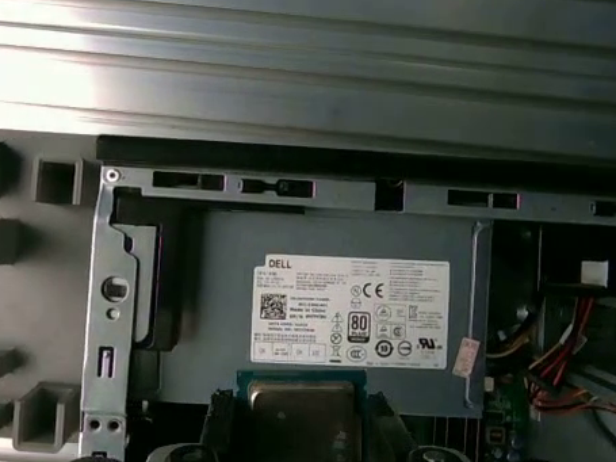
how far the surface at (186, 46) from the cpu seen at (301, 438)
A) 73 mm
B) 293 mm
C) 146 mm
D) 586 mm
B
Give the depth of the cpu seen at (301, 438) relative to the camera.
A) 284 mm
B) 151 mm
B
In this picture, how far from the camera is the surface at (595, 212)?
A) 339 mm
B) 214 mm
C) 538 mm
D) 135 mm
B
Is the surface at (497, 390) at less than 800 mm from the camera?
A) No
B) Yes
B
